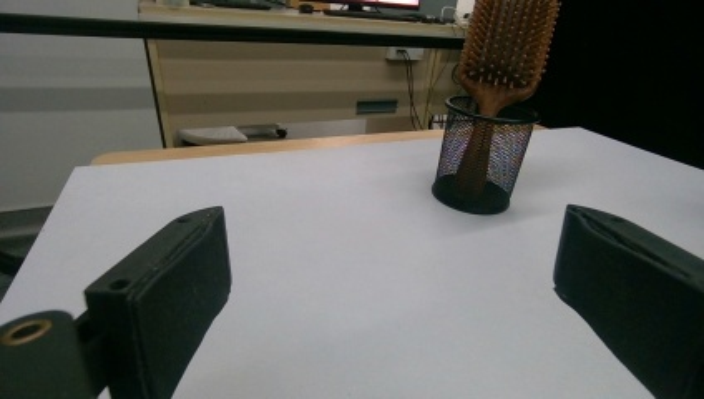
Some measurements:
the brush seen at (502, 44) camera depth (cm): 35.7
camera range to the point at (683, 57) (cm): 86.6
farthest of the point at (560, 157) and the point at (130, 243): point at (560, 157)
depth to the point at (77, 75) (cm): 113.4
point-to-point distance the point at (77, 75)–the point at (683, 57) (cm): 169.4
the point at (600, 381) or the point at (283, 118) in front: point at (600, 381)
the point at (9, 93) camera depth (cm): 108.4
